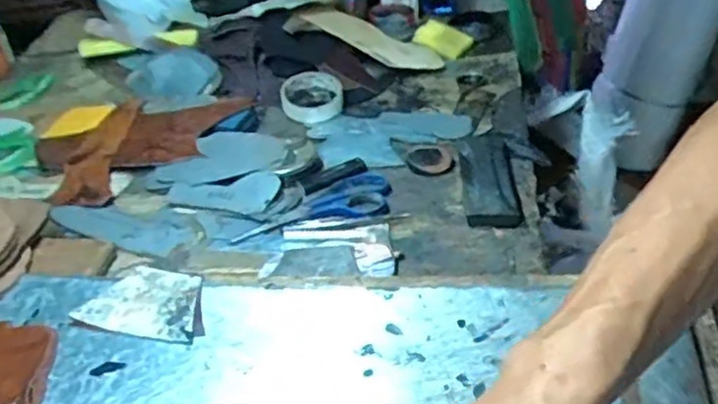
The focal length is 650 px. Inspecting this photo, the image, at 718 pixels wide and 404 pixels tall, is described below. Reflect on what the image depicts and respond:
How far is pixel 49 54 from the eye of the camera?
3.712 feet

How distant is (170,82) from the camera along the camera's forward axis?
104.9cm

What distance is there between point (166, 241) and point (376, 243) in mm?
225

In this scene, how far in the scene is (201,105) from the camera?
0.89 meters

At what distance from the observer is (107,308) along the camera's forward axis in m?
0.58

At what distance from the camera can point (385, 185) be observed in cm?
71.5

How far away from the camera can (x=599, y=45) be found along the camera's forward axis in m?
2.47

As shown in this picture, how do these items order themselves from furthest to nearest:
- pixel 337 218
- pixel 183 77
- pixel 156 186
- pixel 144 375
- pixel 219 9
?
1. pixel 219 9
2. pixel 183 77
3. pixel 156 186
4. pixel 337 218
5. pixel 144 375

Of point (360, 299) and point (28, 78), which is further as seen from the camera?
point (28, 78)

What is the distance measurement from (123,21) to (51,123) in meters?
0.25

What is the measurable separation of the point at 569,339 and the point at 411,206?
0.38 metres

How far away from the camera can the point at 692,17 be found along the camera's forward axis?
190.7 centimetres

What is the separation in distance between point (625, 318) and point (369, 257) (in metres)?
0.33

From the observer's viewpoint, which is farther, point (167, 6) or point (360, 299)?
point (167, 6)

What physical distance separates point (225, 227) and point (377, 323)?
0.24 m

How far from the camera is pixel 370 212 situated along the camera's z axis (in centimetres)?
67.8

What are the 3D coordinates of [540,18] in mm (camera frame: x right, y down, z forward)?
(287, -290, 1030)

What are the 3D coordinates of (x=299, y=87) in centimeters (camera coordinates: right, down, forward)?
(-8.4, -16.3, 92.9)

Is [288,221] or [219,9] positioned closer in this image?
[288,221]

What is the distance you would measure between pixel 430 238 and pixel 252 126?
0.34 metres

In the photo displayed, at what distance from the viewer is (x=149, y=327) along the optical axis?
557mm

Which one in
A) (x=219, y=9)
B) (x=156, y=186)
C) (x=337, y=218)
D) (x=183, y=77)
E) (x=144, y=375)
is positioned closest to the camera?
(x=144, y=375)

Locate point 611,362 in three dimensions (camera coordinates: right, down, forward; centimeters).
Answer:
(11.8, 7.5, 30.4)
